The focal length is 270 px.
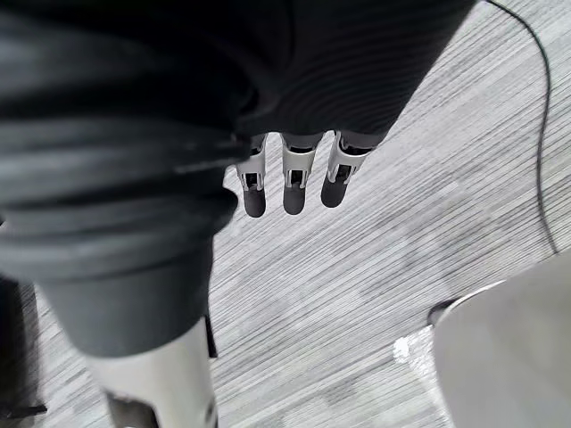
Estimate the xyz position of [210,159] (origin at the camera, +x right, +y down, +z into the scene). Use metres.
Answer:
(-0.013, -0.013, 0.052)

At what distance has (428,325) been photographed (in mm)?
505

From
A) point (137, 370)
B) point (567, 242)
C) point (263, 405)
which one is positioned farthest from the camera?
point (263, 405)

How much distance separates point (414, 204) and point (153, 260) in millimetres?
565

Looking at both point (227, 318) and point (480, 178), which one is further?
point (227, 318)

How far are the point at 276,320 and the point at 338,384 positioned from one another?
185 mm

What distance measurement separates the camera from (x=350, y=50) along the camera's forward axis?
0.052m

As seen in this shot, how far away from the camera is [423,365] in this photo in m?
0.503

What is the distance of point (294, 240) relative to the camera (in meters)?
0.632

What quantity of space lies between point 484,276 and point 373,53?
0.563 m

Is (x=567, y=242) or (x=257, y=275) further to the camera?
(x=257, y=275)

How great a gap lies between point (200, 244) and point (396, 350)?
57.9 cm

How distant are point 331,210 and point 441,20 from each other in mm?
557

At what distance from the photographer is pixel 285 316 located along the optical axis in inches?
24.60

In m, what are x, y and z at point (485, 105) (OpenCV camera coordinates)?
(0.385, -0.222, 0.493)

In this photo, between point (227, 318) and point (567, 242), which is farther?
point (227, 318)

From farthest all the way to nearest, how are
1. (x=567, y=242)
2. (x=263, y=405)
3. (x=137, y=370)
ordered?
(x=263, y=405) → (x=567, y=242) → (x=137, y=370)

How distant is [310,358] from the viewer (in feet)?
1.944

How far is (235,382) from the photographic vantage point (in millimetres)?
667

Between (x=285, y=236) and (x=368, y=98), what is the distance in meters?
0.578

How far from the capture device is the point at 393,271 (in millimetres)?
538

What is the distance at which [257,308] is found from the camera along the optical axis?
2.160 feet

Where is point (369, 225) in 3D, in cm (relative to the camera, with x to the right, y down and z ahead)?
(19.3, 0.0, 56.3)
